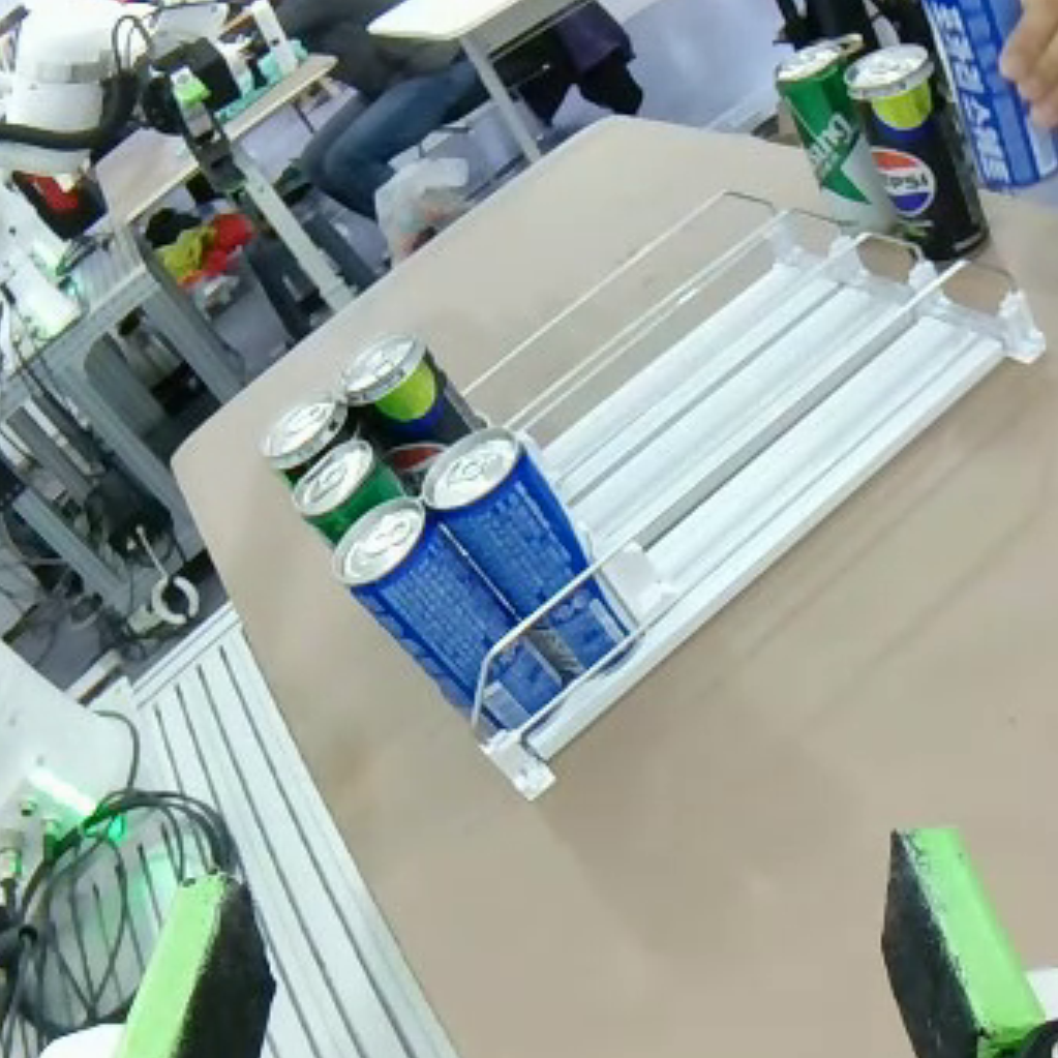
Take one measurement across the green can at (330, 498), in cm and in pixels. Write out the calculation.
Physical span ≈ 4.9 cm
Opposite edges: (302, 517), (382, 463)
Apparent span = √((382 - 302)² + (517 - 463)²) = 97 px
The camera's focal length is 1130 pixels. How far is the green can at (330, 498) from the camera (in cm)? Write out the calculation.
Distance = focal length × physical span / apparent span = 1130 × 4.9 / 97 = 57.1 cm
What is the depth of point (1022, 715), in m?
0.46
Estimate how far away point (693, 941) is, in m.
0.46
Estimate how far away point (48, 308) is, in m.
2.28
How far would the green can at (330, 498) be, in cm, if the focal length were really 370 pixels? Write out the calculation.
Distance = focal length × physical span / apparent span = 370 × 4.9 / 97 = 18.7 cm
